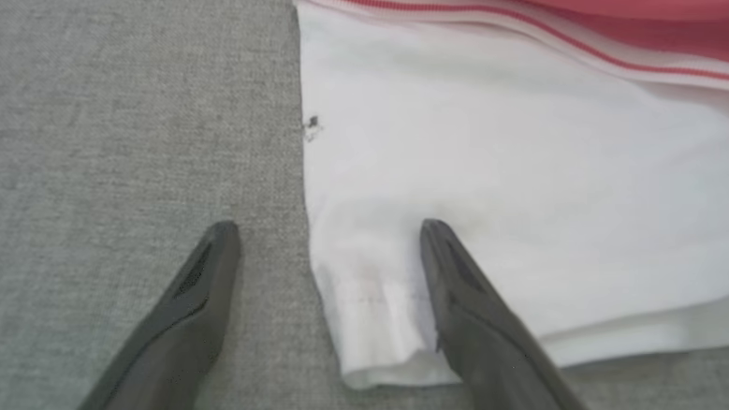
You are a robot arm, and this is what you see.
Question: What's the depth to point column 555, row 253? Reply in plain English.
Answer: Along the camera's viewing axis, point column 555, row 253 is 10.3 centimetres out.

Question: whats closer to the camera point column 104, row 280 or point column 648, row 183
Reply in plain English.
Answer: Between point column 104, row 280 and point column 648, row 183, the one closer to the camera is point column 104, row 280.

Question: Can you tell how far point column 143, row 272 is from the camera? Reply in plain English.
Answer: The camera is separated from point column 143, row 272 by 9.0 centimetres.

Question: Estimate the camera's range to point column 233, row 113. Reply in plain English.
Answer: The distance between the lens and point column 233, row 113 is 11.6 centimetres.

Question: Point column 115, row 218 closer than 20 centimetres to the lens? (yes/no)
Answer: Yes.

